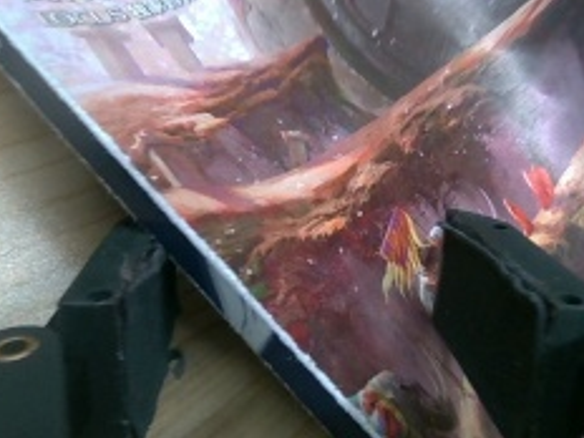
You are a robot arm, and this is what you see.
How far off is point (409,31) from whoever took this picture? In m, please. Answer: About 0.139 metres
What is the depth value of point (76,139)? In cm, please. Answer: About 8.0 centimetres
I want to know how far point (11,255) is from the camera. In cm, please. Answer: About 10.0 centimetres
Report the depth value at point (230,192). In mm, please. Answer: About 96 millimetres
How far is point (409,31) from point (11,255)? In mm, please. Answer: About 106 millimetres
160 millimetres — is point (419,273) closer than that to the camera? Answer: Yep
